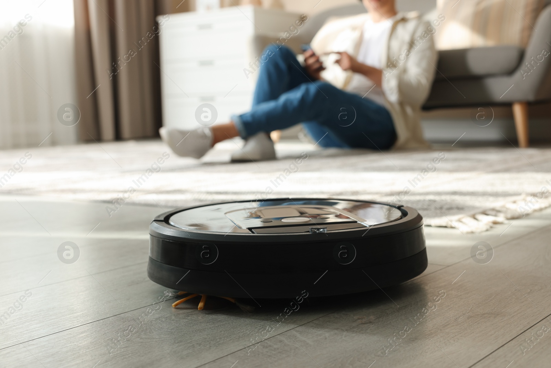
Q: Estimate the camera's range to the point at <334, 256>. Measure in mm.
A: 2099 mm.
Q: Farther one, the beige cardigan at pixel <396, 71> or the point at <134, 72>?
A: The point at <134, 72>.
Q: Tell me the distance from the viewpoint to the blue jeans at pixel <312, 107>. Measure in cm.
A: 386.0 cm.
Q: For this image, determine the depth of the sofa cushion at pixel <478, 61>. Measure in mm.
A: 4384 mm.
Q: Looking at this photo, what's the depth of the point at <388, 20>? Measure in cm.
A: 436.3 cm.
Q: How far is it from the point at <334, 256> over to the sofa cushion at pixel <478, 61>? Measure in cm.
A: 257.1 cm.
